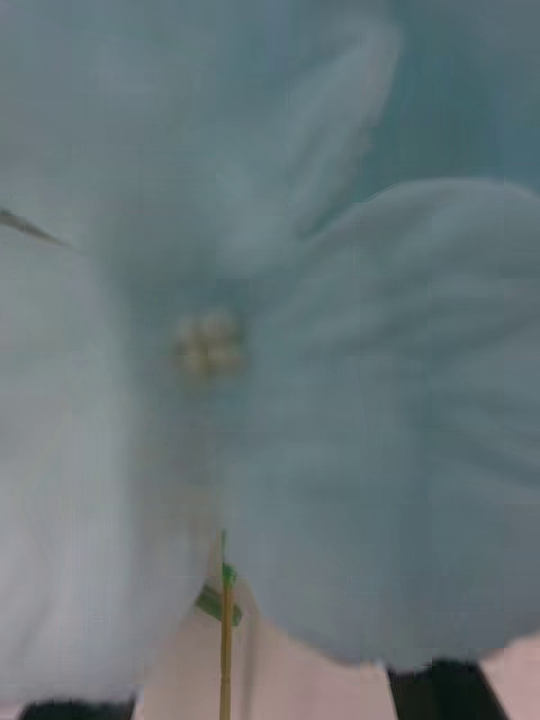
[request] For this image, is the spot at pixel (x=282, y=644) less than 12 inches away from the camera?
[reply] yes
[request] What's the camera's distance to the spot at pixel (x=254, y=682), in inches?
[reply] It's roughly 5.1 inches from the lens.
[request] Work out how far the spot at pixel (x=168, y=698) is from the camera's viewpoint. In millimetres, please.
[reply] Approximately 124 millimetres.
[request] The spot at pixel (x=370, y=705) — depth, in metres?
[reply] 0.140 metres or so.
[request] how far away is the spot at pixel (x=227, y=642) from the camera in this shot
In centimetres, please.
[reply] Maybe 12.6 centimetres.
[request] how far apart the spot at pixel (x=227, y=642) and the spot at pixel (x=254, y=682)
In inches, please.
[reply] Roughly 0.7 inches in a straight line.
